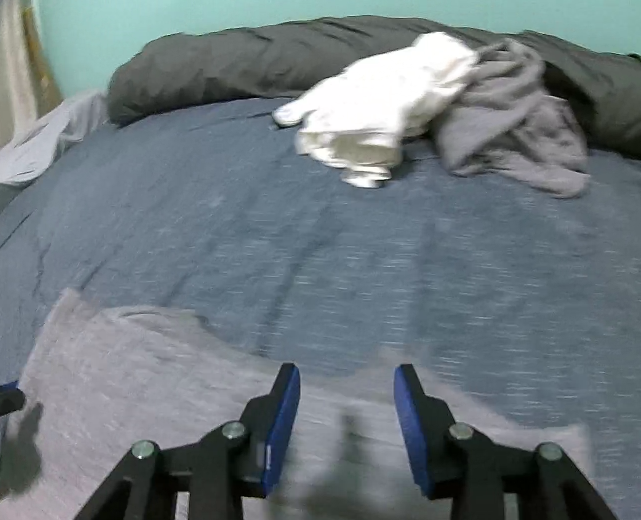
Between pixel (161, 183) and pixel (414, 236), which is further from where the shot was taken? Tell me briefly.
Probably pixel (161, 183).
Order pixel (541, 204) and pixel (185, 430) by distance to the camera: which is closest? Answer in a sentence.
That would be pixel (185, 430).
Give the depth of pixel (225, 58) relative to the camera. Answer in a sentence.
The depth is 59.3cm.
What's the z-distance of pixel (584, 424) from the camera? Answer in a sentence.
The depth is 12.8cm.
